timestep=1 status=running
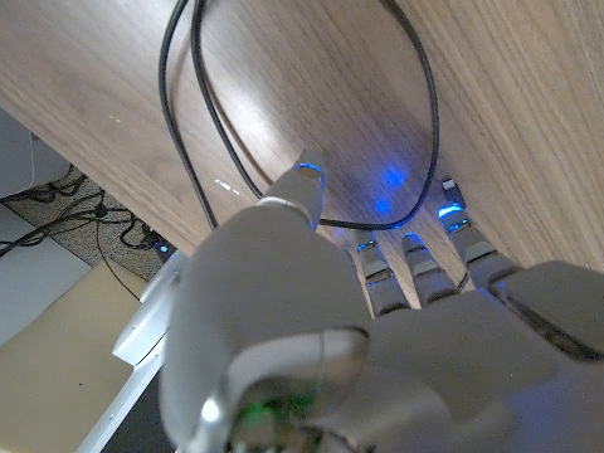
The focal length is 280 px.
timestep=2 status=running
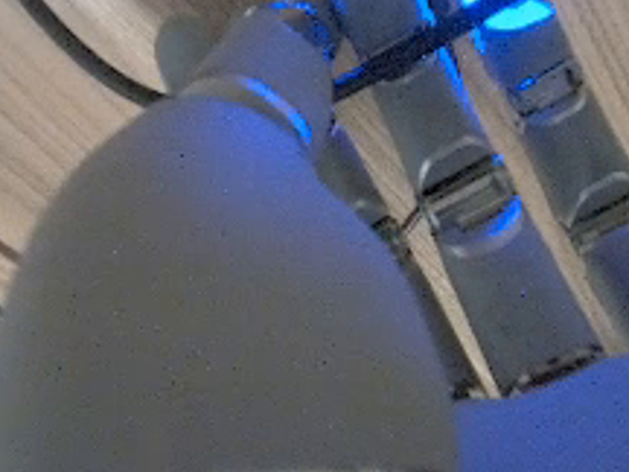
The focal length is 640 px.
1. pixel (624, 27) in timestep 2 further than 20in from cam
no
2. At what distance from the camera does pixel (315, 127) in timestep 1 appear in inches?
Pixel (315, 127) in timestep 1 sits about 7.9in away.
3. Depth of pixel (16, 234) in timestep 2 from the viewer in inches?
I'd estimate 8.6in.
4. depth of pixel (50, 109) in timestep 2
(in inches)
Maybe 7.8in.
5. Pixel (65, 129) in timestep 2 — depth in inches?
Estimated at 8.0in.
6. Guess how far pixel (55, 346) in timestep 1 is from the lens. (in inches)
It's 35.6in away.
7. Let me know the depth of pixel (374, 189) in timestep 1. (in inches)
8.5in.
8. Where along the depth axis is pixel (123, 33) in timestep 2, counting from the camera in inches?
7.7in, roughly.
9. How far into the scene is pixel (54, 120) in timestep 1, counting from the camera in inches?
Estimated at 7.7in.
